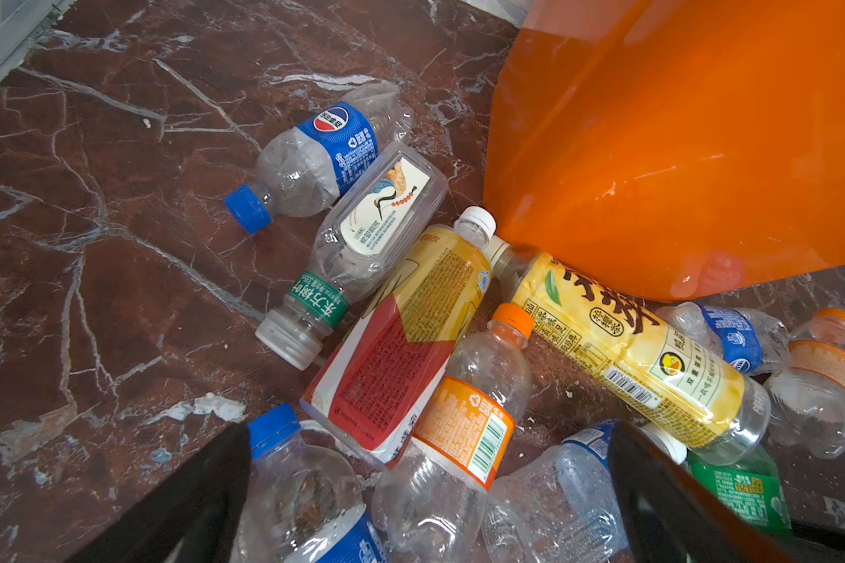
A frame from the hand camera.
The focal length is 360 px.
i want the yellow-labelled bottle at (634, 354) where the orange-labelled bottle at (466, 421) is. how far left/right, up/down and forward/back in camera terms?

left 5.0 inches, then down 1.0 inches, then back 1.7 inches

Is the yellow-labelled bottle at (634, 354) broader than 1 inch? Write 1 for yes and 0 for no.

1

